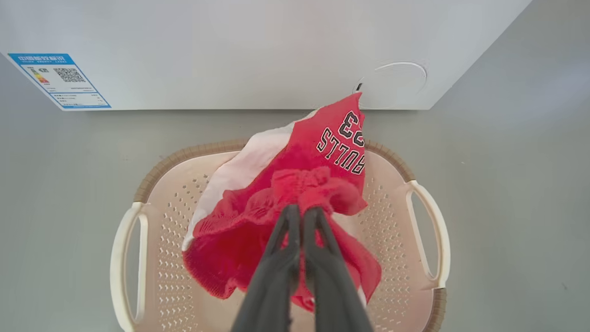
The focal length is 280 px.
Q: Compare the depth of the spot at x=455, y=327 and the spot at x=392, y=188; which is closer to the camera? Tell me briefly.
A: Looks like the spot at x=392, y=188.
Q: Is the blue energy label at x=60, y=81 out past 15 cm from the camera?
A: Yes.
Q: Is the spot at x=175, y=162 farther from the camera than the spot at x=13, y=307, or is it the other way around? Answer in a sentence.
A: The farther one is the spot at x=13, y=307.
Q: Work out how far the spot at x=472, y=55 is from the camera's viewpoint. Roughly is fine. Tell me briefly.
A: 35 cm, roughly.
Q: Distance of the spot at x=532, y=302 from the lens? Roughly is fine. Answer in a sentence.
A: The spot at x=532, y=302 sits about 39 cm away.
